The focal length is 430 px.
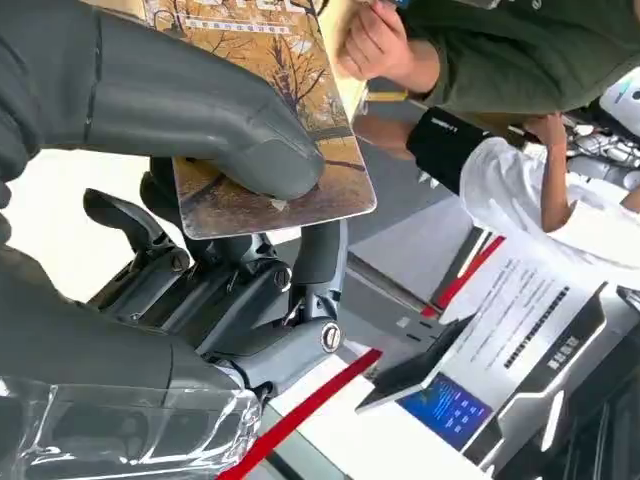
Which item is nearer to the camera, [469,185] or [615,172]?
[469,185]

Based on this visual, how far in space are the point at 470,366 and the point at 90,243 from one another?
5.387 meters

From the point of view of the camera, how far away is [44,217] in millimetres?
370

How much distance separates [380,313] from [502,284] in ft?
13.070

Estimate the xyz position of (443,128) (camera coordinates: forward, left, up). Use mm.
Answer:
(1766, -497, 451)

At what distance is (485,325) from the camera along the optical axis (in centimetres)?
510.8

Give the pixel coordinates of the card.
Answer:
(335,179)

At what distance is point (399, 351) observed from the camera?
1482 millimetres

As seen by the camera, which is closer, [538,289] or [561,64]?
[561,64]

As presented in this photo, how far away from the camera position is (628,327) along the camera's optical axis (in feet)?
14.910

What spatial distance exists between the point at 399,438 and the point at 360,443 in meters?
0.316

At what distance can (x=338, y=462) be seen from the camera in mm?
3369

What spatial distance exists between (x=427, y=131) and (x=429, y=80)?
1118 millimetres

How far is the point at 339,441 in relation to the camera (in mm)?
3479

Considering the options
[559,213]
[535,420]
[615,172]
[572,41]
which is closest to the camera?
[572,41]

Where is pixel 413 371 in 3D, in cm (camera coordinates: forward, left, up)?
(136.3, -29.2, -41.3)

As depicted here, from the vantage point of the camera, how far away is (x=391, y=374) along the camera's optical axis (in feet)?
4.844

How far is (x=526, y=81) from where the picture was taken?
2.485 ft
